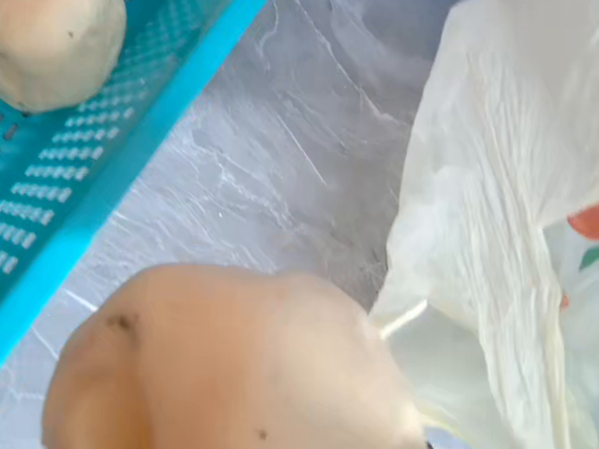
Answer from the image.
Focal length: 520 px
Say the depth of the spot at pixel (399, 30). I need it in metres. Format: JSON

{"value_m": 0.442}

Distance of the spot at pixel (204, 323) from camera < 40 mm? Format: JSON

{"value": false}

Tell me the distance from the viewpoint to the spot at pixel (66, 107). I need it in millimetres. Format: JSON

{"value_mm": 249}

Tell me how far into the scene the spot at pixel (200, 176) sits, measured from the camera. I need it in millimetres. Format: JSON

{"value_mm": 331}

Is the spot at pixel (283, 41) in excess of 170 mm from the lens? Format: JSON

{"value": true}

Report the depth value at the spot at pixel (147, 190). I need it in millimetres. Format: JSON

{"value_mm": 310}

